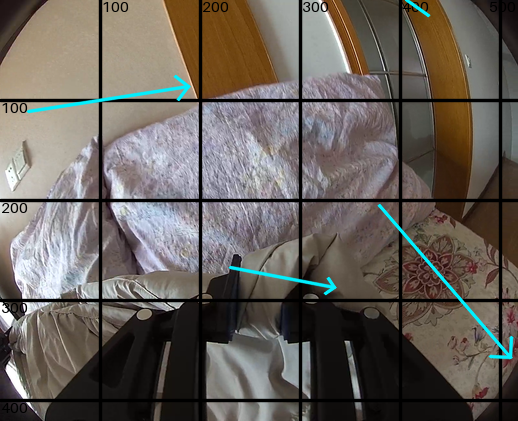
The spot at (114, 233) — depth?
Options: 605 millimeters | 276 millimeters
276 millimeters
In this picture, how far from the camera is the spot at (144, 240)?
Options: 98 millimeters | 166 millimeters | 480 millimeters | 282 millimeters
282 millimeters
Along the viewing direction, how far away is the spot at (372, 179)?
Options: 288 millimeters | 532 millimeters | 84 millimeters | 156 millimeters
288 millimeters
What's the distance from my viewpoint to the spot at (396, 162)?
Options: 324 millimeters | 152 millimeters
324 millimeters
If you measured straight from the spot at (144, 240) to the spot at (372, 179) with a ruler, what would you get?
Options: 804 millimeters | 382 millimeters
382 millimeters
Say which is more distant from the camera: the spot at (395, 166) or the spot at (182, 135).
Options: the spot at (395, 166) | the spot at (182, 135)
the spot at (395, 166)
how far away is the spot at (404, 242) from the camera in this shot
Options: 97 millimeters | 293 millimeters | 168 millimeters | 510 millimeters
293 millimeters
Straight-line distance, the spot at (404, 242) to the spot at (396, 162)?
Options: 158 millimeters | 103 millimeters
158 millimeters
